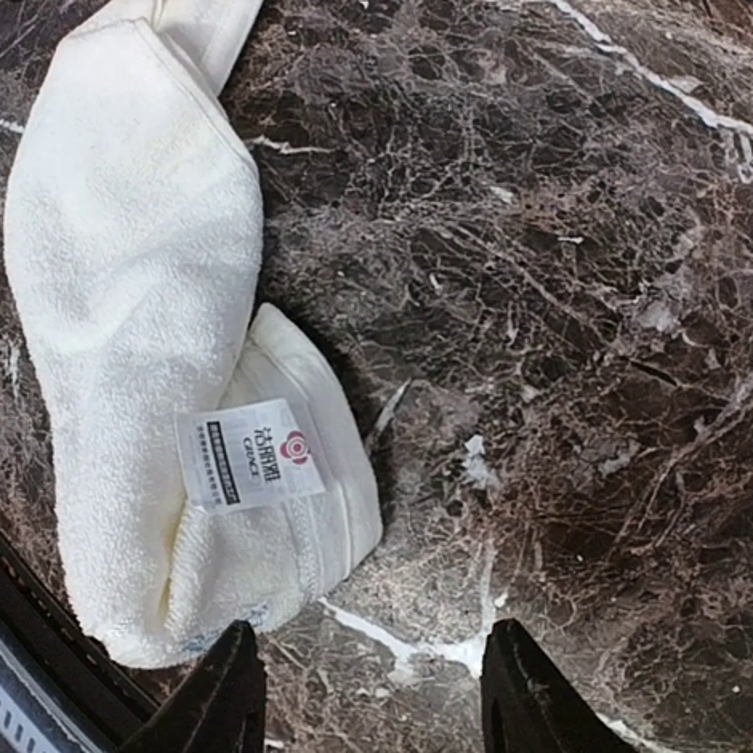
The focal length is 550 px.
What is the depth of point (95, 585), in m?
0.121
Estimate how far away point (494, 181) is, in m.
0.186
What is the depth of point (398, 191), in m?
0.195
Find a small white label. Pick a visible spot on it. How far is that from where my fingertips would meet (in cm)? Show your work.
Where the fingertips would meet: pixel (373, 648), depth ≈ 9.4 cm
Small white label: pixel (250, 454), depth ≈ 15.5 cm
Ahead = object depth - fingertip depth = 15.5 - 9.4 = 6.1 cm
Right of the fingertips ≈ -3.5 cm
Down from the fingertips ≈ -2.8 cm
Straight-line distance = √(ahead² + right² + down²) = √(6.1² + (-3.5)² + (-2.8)²) = 7.6 cm
